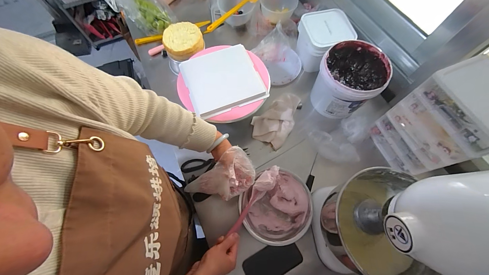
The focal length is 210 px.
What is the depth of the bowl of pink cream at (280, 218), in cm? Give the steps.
Edge pixels: (280, 168), (280, 245)
Physical size ≈ 22.4 cm
Size in pixels = 245 − 168 = 77 px
Depth = focal length × physical size / size in pixels = 210 × 22.4 / 77 = 61.1 cm
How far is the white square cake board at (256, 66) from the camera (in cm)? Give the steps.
Edge pixels: (176, 84), (270, 84)
Physical size ≈ 30.3 cm
Size in pixels = 270 − 176 = 94 px
Depth = focal length × physical size / size in pixels = 210 × 30.3 / 94 = 67.7 cm
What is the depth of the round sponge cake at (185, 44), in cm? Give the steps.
Edge pixels: (162, 42), (204, 42)
Physical size ≈ 15.3 cm
Size in pixels = 204 − 162 = 42 px
Depth = focal length × physical size / size in pixels = 210 × 15.3 / 42 = 76.5 cm
